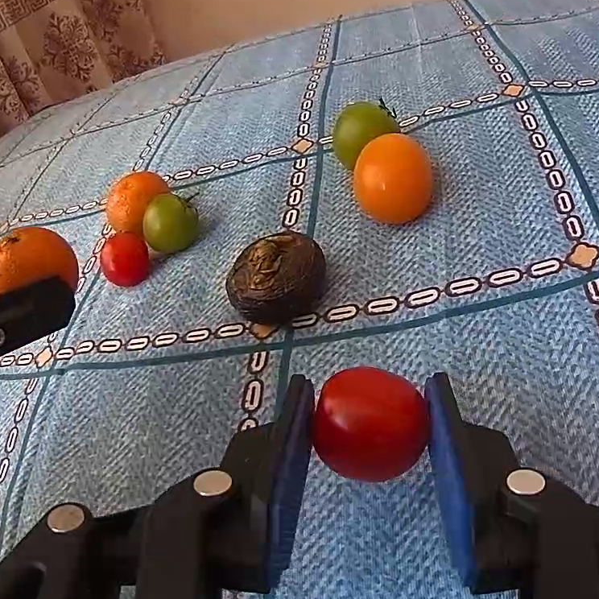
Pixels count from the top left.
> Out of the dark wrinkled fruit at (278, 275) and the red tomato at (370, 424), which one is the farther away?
That's the dark wrinkled fruit.
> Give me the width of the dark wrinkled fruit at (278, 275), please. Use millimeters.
My estimate is 41mm.
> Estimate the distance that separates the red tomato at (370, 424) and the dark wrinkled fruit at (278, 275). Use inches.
Approximately 3.6in.
